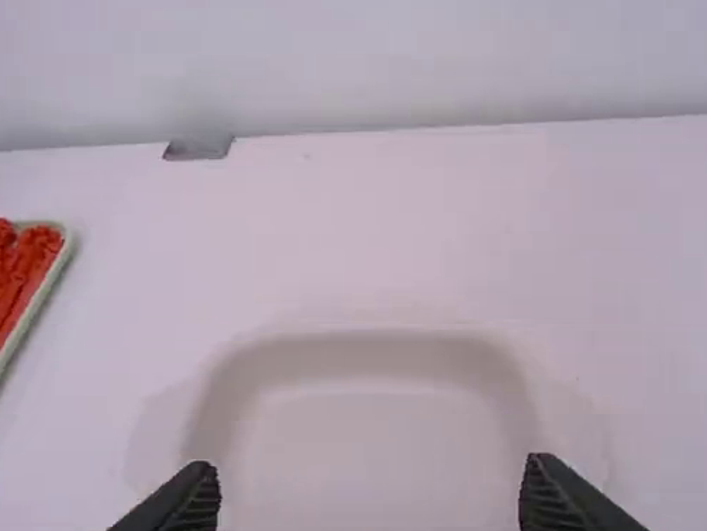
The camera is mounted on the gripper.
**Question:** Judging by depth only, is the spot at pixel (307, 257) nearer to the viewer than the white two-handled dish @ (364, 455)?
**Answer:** No.

